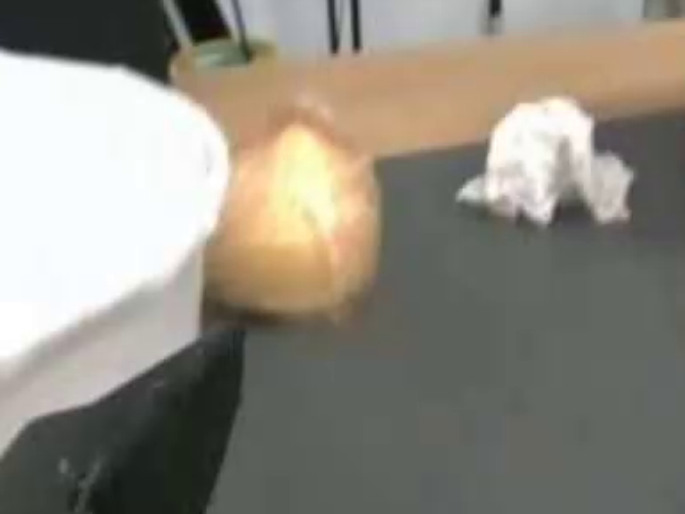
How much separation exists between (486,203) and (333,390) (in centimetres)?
17.0

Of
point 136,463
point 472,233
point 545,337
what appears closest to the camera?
point 136,463

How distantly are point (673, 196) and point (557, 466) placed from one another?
24.3 cm

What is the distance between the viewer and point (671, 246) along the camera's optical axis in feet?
1.434

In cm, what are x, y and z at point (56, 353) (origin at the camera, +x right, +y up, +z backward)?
(-5.4, -1.4, -17.9)

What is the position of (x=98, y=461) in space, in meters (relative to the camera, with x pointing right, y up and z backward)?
(-0.025, -0.016, -0.096)

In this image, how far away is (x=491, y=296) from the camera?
0.407m

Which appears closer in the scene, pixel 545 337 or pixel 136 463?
pixel 136 463

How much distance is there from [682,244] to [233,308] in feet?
0.750

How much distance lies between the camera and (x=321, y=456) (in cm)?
31.6

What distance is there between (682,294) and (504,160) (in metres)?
0.117

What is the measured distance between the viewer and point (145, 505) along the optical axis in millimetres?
102

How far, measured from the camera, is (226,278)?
38.8 cm

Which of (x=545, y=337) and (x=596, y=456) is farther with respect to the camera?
(x=545, y=337)

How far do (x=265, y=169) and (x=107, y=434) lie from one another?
29.7 centimetres

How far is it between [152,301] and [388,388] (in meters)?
0.161

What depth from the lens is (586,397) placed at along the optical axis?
32.9 centimetres

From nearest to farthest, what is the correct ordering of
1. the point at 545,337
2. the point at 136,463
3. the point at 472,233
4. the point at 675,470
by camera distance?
the point at 136,463
the point at 675,470
the point at 545,337
the point at 472,233

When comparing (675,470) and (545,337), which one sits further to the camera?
(545,337)

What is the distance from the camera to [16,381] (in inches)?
6.80

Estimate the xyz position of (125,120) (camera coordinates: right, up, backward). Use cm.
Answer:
(-7.0, 3.3, -31.2)

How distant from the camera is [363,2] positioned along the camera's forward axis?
3.088 meters

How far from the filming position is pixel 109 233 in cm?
31.5
